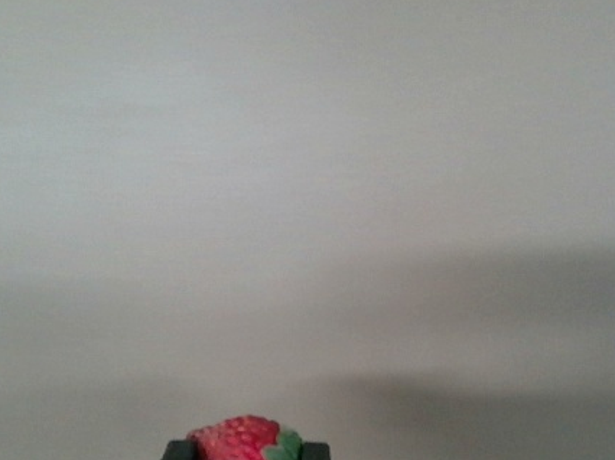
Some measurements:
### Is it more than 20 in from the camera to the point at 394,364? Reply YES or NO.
NO.

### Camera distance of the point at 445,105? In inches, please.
9.4 in.

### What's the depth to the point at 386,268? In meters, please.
0.247 m.

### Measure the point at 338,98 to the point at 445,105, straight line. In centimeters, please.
4.5 cm.

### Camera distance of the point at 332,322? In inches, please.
10.0 in.

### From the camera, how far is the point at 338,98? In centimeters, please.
24.5 cm.

